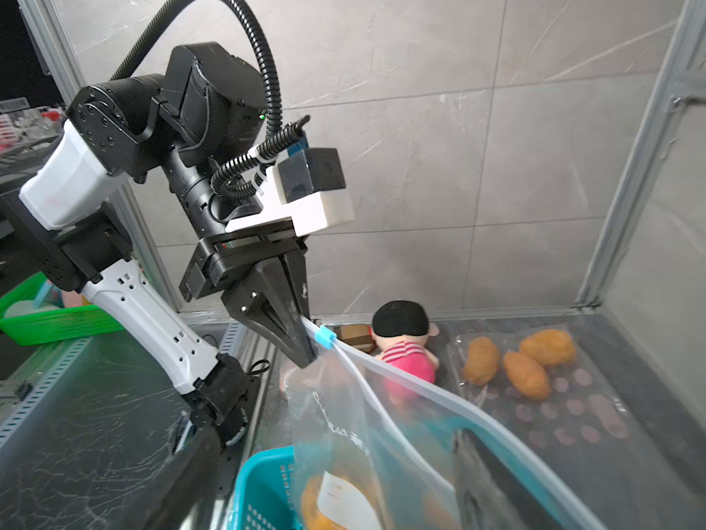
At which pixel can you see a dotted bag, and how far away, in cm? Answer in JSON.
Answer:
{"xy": [573, 418], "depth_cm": 55.0}

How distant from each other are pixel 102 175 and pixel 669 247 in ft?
2.793

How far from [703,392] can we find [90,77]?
3.821 ft

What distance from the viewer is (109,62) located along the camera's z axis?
56.4 cm

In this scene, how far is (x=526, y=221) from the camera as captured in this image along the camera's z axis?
27.73 inches

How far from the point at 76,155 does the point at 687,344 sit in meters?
0.893

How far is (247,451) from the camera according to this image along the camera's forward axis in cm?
54.4

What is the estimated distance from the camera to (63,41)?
54.4 cm

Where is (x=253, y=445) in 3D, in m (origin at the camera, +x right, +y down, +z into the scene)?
(-0.169, 0.281, 0.554)

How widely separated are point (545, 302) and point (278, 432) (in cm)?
66.5

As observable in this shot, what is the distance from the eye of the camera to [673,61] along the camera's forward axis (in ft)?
1.769

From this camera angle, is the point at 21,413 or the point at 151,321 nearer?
the point at 151,321

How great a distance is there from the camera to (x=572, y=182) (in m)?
0.661

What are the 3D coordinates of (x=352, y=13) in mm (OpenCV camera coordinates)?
(-2, -381, 522)

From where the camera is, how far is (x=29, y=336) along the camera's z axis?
73.7cm

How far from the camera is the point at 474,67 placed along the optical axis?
55.9 cm
